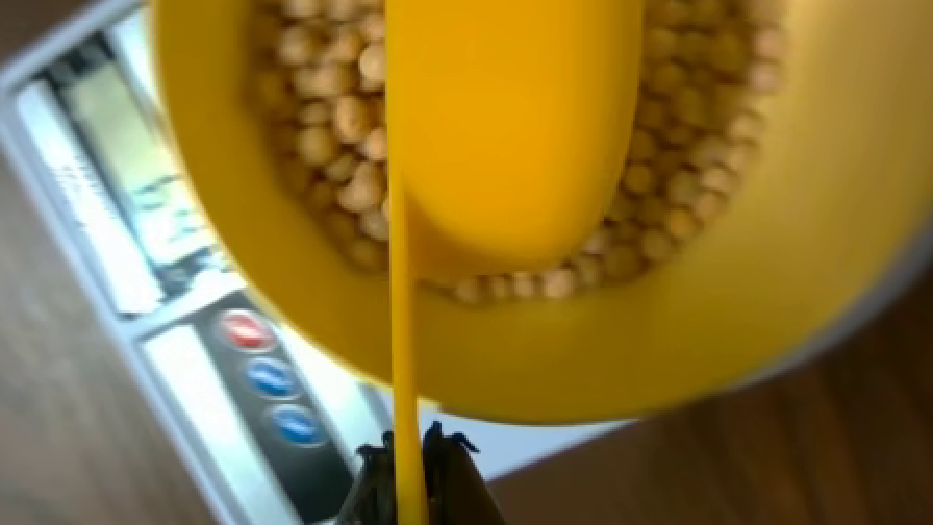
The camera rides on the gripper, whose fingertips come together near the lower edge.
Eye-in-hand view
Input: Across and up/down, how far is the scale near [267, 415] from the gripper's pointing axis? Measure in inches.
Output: The gripper should go 1.4 inches to the left and 1.7 inches down.
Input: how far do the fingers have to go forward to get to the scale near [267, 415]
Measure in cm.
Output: It's 7.6 centimetres.
